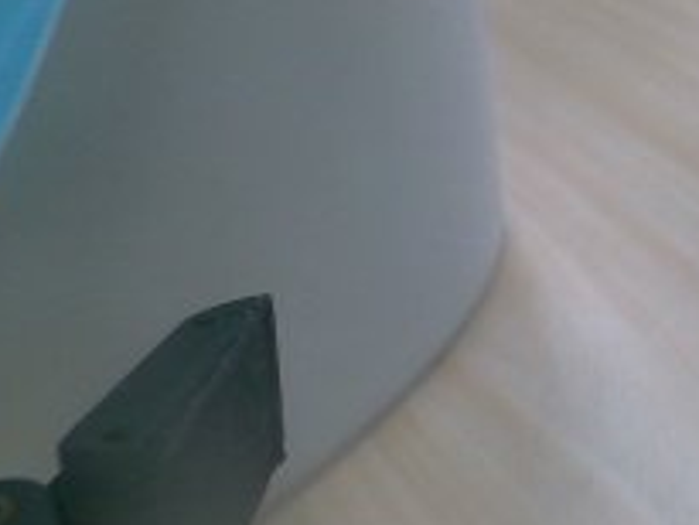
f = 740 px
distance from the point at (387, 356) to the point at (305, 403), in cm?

2.5

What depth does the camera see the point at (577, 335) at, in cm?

20.3

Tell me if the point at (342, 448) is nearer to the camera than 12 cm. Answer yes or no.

No.

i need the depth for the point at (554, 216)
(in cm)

22.9

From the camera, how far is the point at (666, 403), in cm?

18.4

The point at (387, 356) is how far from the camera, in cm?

19.2

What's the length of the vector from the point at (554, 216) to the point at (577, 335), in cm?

4.4

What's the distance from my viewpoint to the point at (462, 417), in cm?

19.9

